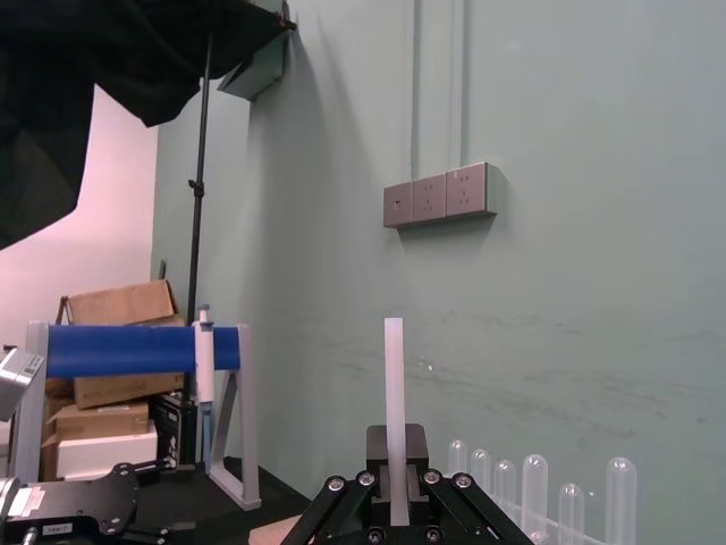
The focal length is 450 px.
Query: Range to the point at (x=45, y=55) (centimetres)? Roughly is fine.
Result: 122cm.
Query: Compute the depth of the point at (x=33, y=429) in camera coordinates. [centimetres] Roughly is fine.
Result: 53cm.
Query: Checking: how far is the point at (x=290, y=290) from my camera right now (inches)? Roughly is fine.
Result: 52in.
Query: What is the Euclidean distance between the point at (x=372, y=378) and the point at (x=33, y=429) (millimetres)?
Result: 641mm.
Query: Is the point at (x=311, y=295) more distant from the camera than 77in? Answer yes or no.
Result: No.
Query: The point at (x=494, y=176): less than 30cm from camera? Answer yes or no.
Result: No.
